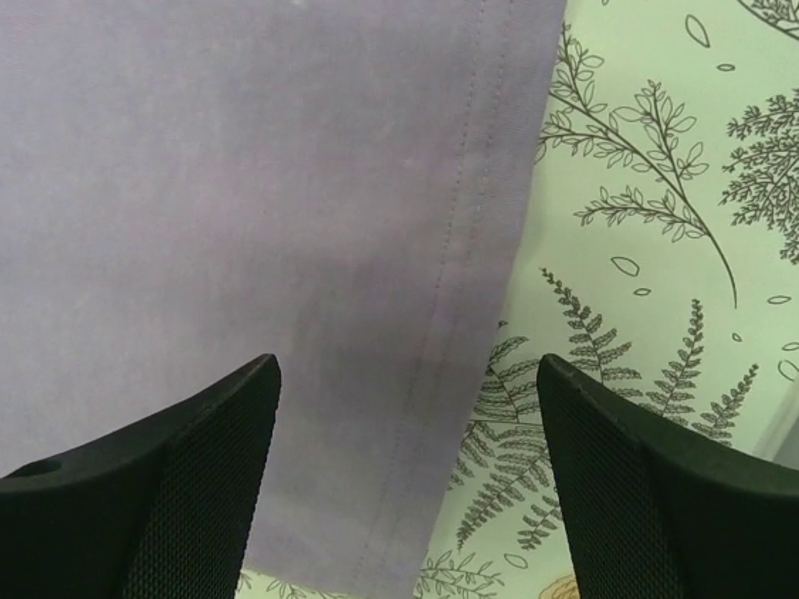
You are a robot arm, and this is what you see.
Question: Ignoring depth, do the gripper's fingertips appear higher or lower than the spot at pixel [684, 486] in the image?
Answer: Higher

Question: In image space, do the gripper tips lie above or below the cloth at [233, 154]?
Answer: Below

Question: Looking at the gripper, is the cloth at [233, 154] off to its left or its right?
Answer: Left

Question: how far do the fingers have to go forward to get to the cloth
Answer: 4.2 cm

